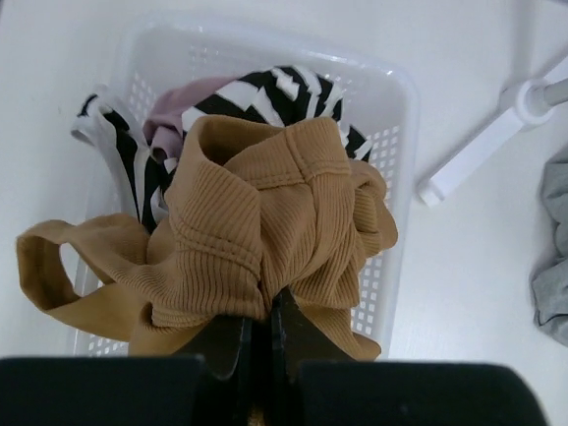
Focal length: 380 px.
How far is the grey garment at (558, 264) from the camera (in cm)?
47.4
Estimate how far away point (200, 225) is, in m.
0.108
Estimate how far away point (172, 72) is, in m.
0.360
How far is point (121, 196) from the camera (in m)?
0.295
